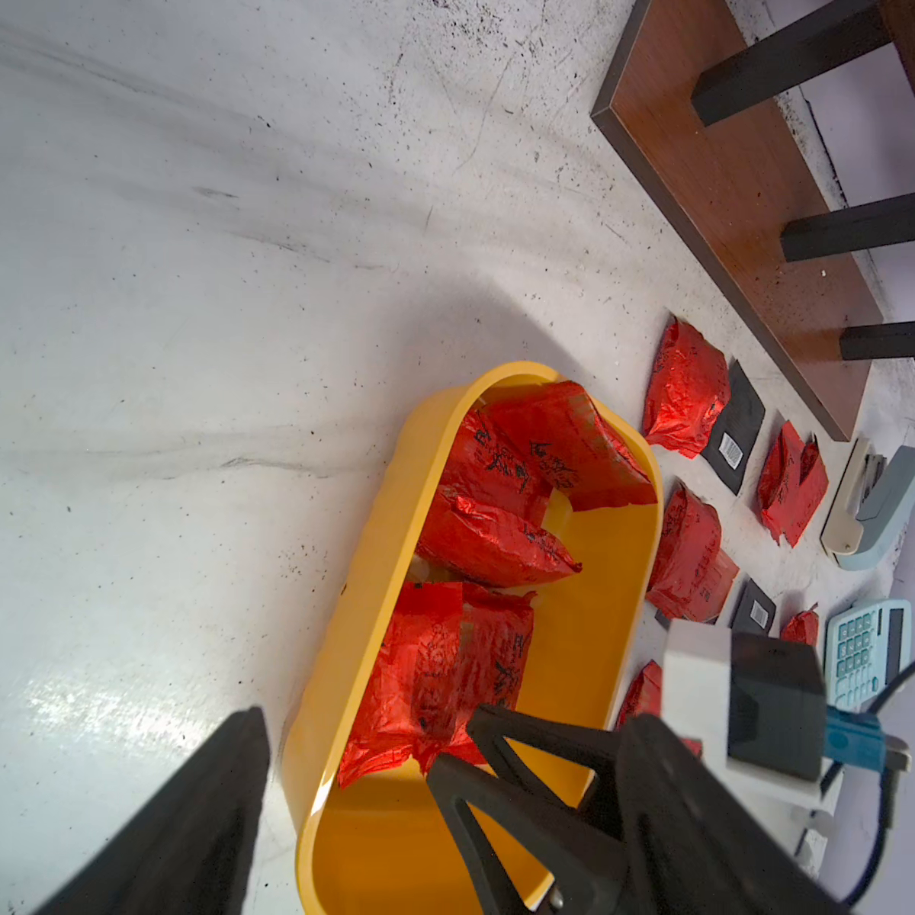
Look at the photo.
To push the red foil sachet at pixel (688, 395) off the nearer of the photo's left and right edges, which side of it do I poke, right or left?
left

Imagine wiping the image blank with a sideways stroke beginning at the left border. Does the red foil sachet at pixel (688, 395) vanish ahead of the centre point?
no

